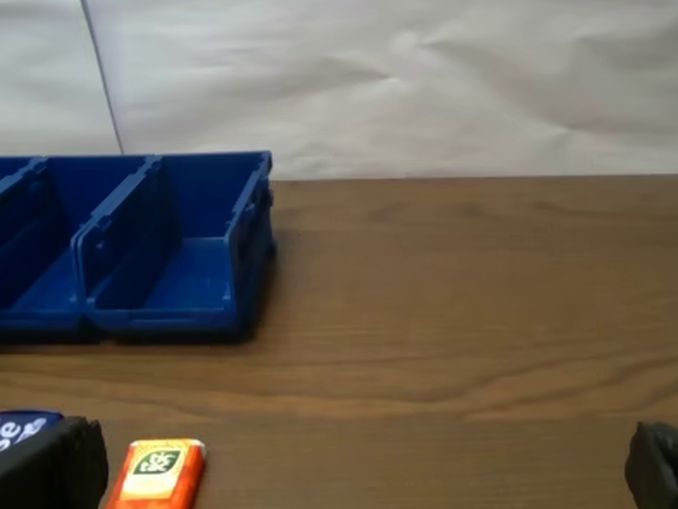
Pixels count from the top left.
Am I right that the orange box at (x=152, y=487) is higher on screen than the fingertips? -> nope
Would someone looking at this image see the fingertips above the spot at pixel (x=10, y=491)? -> yep
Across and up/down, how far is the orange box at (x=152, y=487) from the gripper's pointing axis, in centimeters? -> 10.6 cm left / 14.9 cm down
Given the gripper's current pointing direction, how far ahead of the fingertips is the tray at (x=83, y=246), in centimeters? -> approximately 23.3 cm
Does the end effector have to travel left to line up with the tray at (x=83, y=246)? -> yep
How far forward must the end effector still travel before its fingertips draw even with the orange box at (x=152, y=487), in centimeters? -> approximately 10.4 cm
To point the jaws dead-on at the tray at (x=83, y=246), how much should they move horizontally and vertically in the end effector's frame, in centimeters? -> 18.5 cm left / 9.0 cm down
